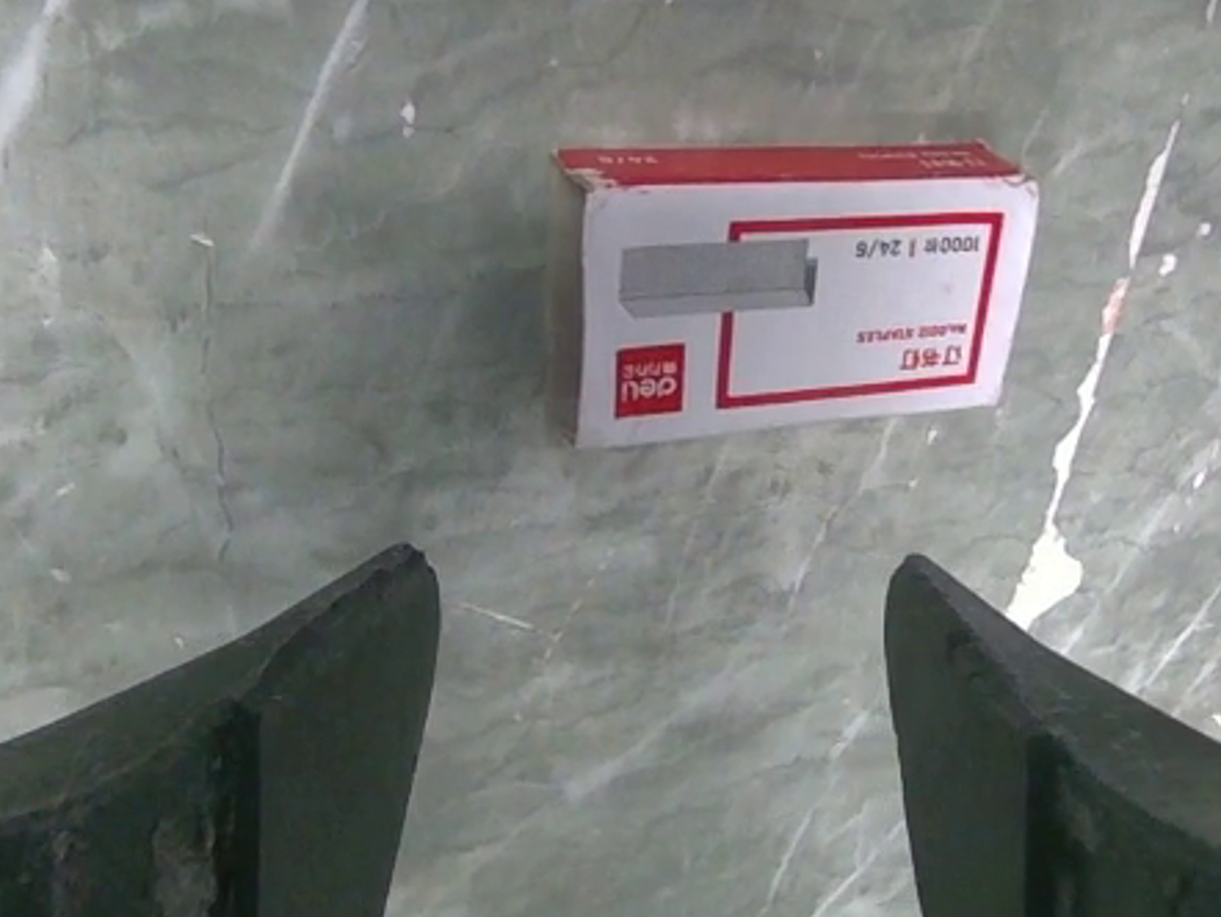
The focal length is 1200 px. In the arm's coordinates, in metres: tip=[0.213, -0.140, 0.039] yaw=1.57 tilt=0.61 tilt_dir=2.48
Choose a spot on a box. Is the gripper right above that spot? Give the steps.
Box: at (783, 283)
Spot straight below the gripper: (568, 454)
Offset right in the picture ≈ 0.026 m
Offset up in the picture ≈ 0.029 m
Picture right, in the arm's axes = (cos(yaw), sin(yaw)) = (cos(1.57), sin(1.57)) = (0.001, 1.000)
Picture up, in the arm's axes = (-sin(yaw), cos(yaw)) = (-1.000, 0.001)
Move = offset right * picture right + offset up * picture up = 0.026 * (0.001, 1.000) + 0.029 * (-1.000, 0.001) = (-0.029, 0.026) m
New position = tip + move = (0.213, -0.140) + (-0.029, 0.026) = (0.184, -0.114) m
Length of the move = sqrt((-0.029)^2 + 0.026^2) = 0.039 m
Lined up (within 0.02 m)? 0.039 >= 0.02, so no
